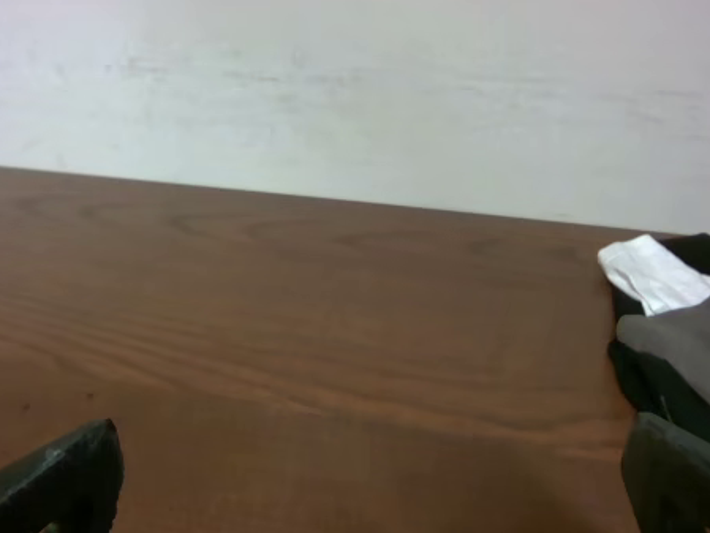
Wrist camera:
**Camera-to-point (146, 318) range? A rough figure will do.**
414 millimetres

**Point (427, 192): more than 1000 millimetres from the lens or not?**
No

**What's the distance from my viewpoint to point (497, 233)? A rough figure will do.**
558 millimetres

